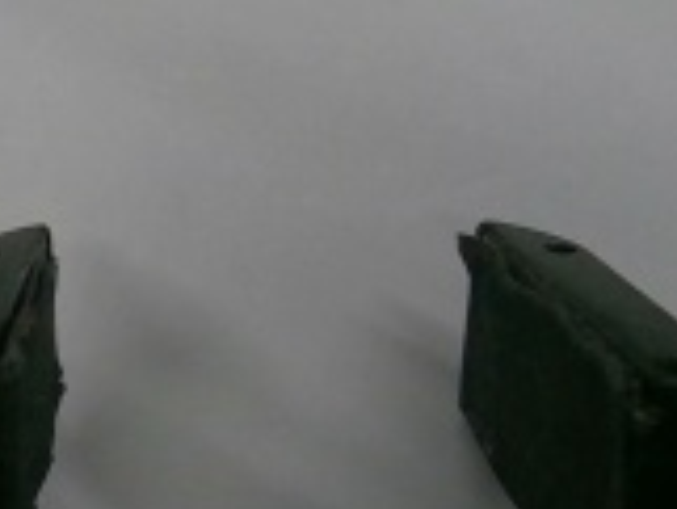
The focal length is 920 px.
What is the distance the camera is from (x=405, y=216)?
12.7 cm

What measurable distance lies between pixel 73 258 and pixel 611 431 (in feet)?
0.245

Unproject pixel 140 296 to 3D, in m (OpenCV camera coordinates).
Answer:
(-0.026, 0.006, 0.119)

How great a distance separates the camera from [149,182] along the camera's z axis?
125 mm

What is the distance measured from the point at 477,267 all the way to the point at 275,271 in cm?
3.3

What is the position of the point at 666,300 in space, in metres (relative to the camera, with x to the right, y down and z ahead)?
(0.042, 0.006, 0.127)

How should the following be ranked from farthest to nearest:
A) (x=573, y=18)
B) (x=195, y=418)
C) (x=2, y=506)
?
(x=573, y=18) > (x=195, y=418) > (x=2, y=506)

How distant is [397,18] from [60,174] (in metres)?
0.055

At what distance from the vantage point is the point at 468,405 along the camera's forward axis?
0.390 feet

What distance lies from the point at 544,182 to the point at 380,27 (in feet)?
0.109

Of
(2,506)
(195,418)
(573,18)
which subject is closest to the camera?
(2,506)

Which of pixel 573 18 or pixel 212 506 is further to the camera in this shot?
pixel 573 18

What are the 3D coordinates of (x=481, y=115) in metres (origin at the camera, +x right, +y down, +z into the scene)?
(0.020, -0.020, 0.134)

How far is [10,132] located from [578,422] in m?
0.088

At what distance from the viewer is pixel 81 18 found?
135mm

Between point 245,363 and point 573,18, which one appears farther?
point 573,18

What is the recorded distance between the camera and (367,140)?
5.16 inches

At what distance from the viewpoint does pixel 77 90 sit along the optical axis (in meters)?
0.130

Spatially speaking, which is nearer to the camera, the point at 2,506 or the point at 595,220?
the point at 2,506

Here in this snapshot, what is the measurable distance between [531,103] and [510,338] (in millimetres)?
56

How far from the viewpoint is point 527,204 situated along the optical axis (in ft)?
0.427

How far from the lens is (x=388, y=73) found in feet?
0.445

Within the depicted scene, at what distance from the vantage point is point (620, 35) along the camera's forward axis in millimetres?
142
